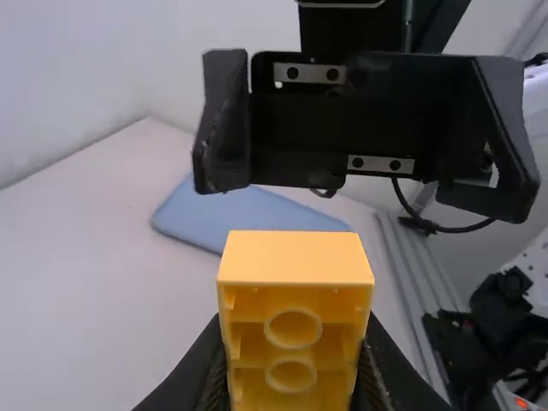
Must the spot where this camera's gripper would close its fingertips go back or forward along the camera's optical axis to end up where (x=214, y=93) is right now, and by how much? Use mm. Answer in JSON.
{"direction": "forward", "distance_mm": 29}

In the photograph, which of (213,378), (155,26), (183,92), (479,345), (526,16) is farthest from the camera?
(183,92)

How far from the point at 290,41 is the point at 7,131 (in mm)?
562

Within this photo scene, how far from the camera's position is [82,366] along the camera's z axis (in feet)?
1.09

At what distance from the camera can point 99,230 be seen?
1.628ft

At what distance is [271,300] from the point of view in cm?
6.9

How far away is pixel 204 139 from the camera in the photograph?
106mm

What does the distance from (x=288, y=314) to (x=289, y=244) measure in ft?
0.05

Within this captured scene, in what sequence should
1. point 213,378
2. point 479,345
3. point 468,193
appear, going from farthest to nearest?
point 479,345, point 468,193, point 213,378

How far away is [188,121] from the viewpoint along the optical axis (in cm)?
89.1

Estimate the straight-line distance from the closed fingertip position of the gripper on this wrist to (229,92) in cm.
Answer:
8.6

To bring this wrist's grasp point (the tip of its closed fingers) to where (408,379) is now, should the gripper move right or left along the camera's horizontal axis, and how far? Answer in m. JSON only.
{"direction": "right", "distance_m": 0.022}

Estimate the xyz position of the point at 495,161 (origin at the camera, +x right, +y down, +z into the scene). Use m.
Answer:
(0.070, -0.016, 0.109)

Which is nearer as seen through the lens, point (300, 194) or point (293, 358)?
point (293, 358)

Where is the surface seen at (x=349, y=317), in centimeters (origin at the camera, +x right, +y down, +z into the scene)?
(1.4, 2.3, 7.1)

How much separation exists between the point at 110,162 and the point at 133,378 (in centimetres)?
45.9

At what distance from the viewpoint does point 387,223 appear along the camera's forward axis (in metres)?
0.85

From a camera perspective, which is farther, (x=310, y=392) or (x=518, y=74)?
(x=518, y=74)

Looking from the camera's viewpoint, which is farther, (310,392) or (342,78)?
(342,78)

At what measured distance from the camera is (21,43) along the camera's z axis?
449 millimetres

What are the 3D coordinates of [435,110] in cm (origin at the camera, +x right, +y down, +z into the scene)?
(7.3, -4.6, 15.7)

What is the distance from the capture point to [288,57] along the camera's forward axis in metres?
0.17

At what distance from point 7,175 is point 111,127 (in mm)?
287

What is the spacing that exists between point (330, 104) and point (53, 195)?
52.4 centimetres

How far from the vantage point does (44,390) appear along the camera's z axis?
30.4cm

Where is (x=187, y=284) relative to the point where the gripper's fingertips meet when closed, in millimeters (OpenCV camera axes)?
(-134, 73, 377)

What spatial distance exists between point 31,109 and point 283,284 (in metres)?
0.61
